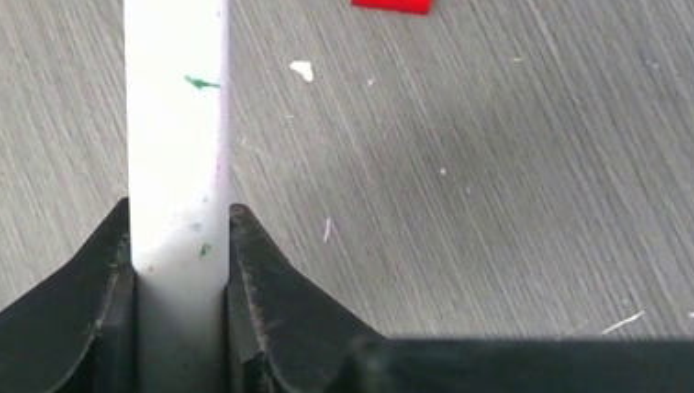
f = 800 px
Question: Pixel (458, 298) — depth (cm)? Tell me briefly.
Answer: Pixel (458, 298) has a depth from the camera of 33 centimeters.

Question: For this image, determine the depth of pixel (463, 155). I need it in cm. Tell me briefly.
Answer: Pixel (463, 155) has a depth from the camera of 32 centimeters.

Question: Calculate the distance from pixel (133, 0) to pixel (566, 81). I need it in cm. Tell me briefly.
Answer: In the real scene, pixel (133, 0) and pixel (566, 81) are separated by 25 centimeters, point to point.

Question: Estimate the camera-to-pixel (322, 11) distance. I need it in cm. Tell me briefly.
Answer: The z-distance from the camera to pixel (322, 11) is 32 centimeters.

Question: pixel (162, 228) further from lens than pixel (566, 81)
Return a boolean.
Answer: False

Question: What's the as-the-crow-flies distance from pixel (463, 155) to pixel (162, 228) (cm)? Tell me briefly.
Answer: A string stretched from pixel (463, 155) to pixel (162, 228) would measure 23 centimeters.

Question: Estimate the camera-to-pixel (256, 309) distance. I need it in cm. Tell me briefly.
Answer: Pixel (256, 309) sits 9 centimeters from the camera.

